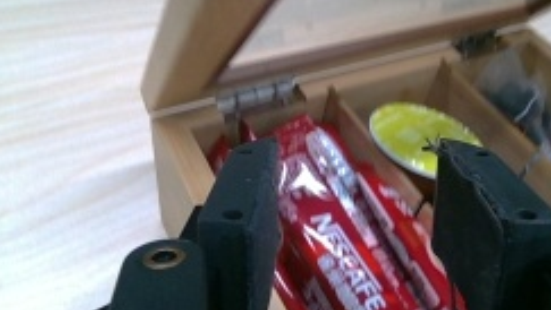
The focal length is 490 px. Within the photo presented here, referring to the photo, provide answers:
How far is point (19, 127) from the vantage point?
11.42 inches

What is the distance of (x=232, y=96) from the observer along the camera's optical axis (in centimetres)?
20.9

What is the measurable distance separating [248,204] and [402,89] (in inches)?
7.23

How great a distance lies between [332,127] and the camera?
8.76 inches

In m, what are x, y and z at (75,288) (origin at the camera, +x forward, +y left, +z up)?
(0.230, 0.089, -0.060)

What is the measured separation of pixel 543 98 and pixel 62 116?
276 millimetres

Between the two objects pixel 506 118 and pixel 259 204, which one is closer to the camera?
pixel 259 204

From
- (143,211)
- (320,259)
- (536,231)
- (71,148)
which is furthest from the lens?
(71,148)

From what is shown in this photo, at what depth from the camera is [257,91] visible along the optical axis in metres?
0.21

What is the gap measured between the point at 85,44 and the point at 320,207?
9.58 inches

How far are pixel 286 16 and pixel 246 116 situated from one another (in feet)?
0.15

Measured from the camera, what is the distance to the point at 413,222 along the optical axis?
0.18 metres

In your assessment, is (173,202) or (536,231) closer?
(536,231)

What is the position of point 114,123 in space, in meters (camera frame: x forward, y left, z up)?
(0.300, 0.094, 0.019)

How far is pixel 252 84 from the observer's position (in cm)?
21.2

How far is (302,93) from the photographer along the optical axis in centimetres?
22.1

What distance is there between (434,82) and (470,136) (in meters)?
0.04

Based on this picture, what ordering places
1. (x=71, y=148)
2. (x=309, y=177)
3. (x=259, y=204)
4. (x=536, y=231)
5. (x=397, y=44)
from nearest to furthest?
1. (x=536, y=231)
2. (x=259, y=204)
3. (x=309, y=177)
4. (x=397, y=44)
5. (x=71, y=148)

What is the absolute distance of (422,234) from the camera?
0.18 m

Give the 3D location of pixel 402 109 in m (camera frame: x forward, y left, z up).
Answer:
(0.226, -0.060, 0.021)

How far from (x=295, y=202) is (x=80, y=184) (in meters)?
0.14

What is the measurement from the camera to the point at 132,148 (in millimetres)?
288

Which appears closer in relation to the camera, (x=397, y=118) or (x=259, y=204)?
(x=259, y=204)
